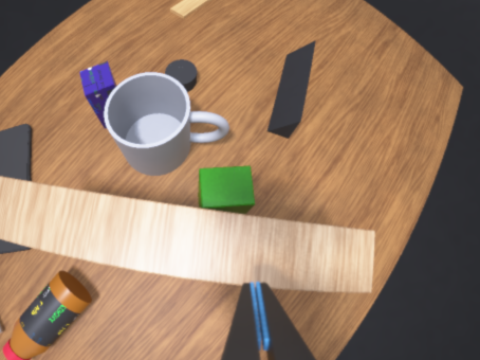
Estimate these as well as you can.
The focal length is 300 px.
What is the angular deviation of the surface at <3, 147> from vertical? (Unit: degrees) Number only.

90

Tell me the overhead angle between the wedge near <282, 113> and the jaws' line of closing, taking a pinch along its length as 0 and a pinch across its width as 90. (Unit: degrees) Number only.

73

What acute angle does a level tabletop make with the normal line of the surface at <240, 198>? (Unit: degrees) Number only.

89

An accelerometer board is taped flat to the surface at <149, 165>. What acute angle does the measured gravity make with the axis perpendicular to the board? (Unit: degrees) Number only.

90

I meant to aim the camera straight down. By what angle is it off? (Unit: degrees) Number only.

18

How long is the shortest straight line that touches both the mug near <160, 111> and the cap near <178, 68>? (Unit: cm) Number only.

3

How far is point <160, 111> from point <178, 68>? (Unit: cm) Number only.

6

